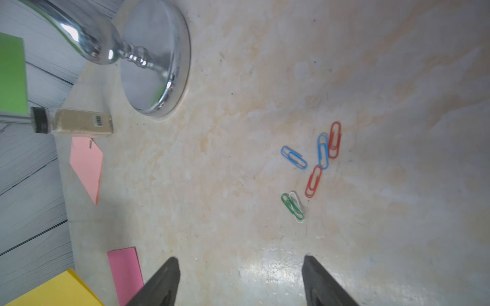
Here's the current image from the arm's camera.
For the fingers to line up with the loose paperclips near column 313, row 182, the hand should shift 6.3cm to the right.
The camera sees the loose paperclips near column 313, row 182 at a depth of 15.3cm.
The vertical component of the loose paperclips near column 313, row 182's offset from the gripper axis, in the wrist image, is 0.4cm up.
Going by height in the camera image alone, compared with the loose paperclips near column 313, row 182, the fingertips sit lower.
